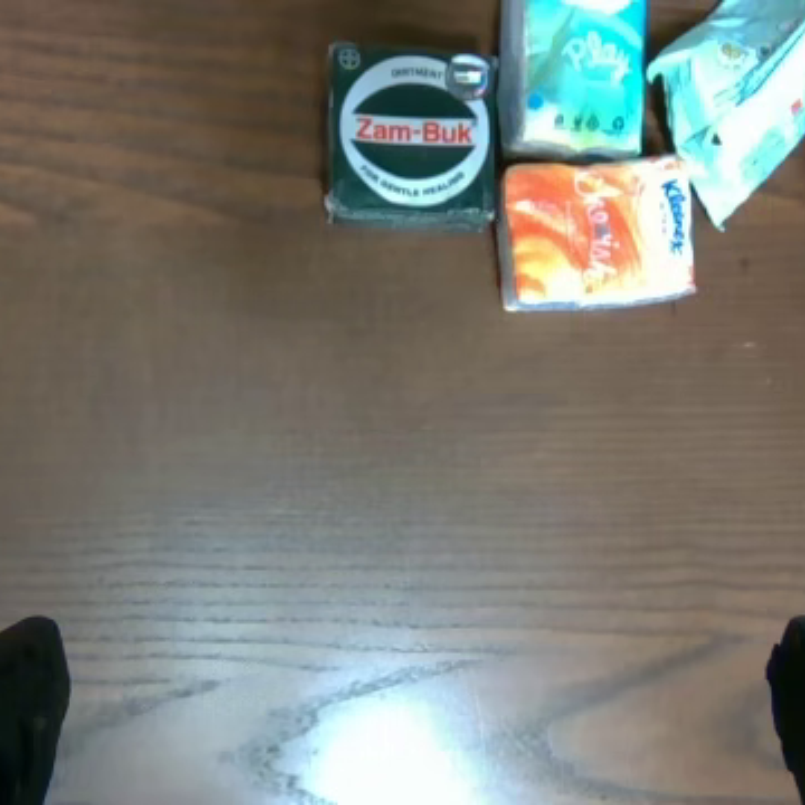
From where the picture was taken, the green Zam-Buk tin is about 269 mm away.
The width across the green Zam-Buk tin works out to 61 mm.
